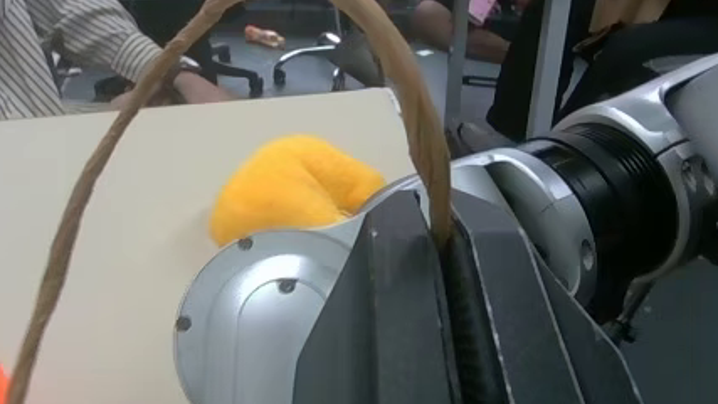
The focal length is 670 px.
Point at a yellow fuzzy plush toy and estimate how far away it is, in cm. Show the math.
Pixel: (298, 182)
Opposite edges: (219, 197), (371, 169)
Size in pixels = sqrt((371 - 219)**2 + (197 - 169)**2) = 155 px
Physical size ~ 9.8 cm
Depth = focal length * physical size / size in pixels = 670 * 9.8 / 155 = 42.4 cm
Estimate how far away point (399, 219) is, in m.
0.08
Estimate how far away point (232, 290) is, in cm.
16.7
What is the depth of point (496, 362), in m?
0.06
